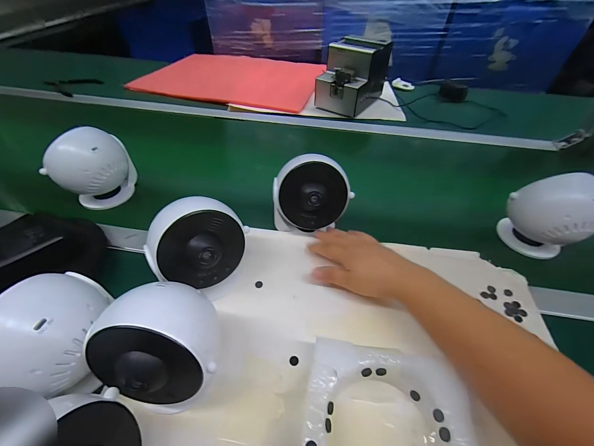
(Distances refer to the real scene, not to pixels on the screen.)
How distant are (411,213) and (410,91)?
16.14 inches

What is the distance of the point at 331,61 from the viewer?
72.3 cm

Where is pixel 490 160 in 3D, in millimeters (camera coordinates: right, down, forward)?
(577, -185, 823)

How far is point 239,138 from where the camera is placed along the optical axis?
1.35 meters

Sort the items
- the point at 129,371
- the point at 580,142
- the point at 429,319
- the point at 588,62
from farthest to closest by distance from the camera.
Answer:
the point at 588,62, the point at 580,142, the point at 429,319, the point at 129,371

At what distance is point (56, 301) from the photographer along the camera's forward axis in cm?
23.5

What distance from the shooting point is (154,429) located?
253 millimetres

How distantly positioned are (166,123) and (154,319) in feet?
4.40

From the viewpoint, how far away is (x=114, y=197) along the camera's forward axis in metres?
0.50

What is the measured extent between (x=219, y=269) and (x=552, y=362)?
1.061 feet

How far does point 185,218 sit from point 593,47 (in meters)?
1.55

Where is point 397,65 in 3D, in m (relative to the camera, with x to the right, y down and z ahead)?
(0.361, -0.569, 0.997)

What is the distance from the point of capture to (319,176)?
0.38 metres

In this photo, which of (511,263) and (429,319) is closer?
(429,319)

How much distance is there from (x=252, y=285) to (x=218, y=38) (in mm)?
1011

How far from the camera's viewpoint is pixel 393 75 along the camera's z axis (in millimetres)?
1018

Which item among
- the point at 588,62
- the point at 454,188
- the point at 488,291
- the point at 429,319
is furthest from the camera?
the point at 588,62

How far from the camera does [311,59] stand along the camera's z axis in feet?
3.35

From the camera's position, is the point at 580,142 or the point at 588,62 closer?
the point at 580,142

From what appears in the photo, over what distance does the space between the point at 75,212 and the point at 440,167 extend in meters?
1.83

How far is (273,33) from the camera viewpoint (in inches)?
38.94

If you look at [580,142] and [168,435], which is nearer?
[168,435]

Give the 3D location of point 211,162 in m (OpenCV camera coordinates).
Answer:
(-0.446, -0.318, 1.441)
